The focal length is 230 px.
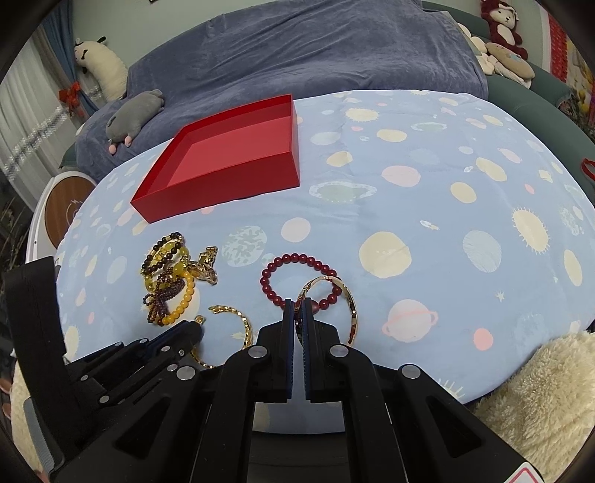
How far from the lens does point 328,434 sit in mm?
120

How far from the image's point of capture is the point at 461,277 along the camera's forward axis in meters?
0.160

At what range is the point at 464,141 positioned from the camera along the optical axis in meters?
0.265

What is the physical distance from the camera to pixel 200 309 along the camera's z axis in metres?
0.197

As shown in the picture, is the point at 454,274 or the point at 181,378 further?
the point at 454,274

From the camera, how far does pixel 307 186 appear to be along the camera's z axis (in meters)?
0.261

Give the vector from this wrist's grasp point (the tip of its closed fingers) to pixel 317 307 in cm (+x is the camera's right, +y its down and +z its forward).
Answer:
(1.4, 0.8, 4.6)

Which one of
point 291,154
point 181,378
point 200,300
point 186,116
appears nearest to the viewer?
point 181,378

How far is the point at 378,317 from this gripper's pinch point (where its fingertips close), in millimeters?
69

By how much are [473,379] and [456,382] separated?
0.016 metres

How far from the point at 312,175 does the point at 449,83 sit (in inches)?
40.15

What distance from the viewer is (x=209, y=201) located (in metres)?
0.274

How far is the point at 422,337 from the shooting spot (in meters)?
0.144

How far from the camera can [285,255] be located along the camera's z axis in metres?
0.208

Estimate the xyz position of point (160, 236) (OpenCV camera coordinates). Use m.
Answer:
(-0.189, -0.019, 0.274)

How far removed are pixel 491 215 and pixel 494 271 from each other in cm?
7.3

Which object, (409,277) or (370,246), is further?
(370,246)

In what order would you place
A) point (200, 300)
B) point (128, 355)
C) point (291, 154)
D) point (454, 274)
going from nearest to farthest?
point (128, 355) < point (454, 274) < point (200, 300) < point (291, 154)

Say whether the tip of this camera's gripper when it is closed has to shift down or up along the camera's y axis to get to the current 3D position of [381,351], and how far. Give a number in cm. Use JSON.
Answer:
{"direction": "down", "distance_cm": 3.6}

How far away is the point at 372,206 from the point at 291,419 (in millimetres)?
205

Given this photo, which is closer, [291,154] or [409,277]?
[409,277]

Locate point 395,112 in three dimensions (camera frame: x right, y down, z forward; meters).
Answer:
(0.182, -0.260, 0.348)

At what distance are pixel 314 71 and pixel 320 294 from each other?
0.988 meters

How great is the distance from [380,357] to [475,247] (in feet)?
0.452

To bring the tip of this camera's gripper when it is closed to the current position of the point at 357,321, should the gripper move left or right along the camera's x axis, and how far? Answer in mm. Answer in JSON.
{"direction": "right", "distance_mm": 43}

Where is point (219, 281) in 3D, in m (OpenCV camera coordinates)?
(-0.076, 0.030, 0.211)

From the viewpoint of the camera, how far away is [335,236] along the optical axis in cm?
21.3
